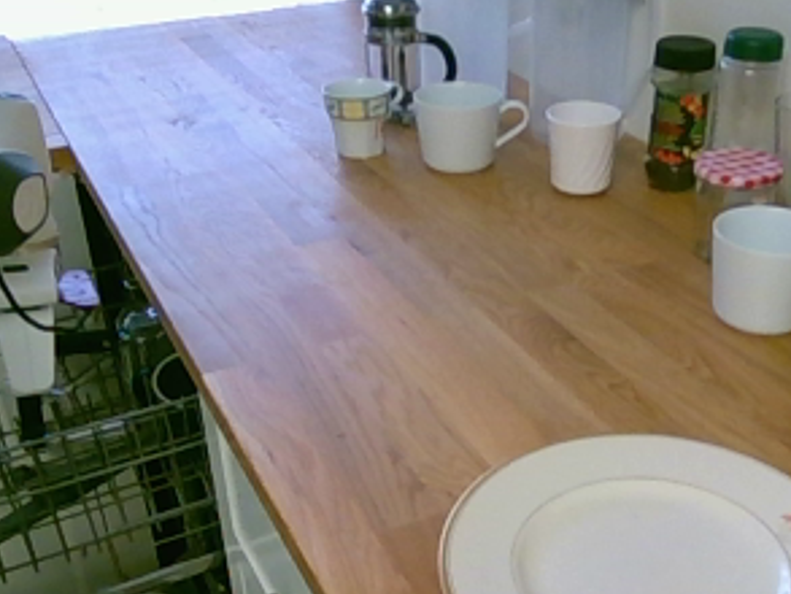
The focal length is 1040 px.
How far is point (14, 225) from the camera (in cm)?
85.6
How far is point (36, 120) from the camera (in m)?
0.925
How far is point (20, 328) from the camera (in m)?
0.917
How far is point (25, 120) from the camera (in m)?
0.909
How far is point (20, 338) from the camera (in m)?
0.918
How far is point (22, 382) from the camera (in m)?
0.929
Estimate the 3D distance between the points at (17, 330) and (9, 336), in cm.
0.8
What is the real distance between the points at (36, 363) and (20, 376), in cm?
1.8
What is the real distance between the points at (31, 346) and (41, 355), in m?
0.012
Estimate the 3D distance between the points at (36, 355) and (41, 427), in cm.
14.3
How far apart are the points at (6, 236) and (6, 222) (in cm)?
1.2
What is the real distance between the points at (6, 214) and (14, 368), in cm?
15.0
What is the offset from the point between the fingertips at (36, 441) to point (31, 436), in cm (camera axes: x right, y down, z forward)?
0.1, -0.6, -1.6
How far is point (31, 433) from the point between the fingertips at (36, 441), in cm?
2.0
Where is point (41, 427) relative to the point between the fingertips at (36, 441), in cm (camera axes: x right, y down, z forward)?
1.2, -1.4, -1.5
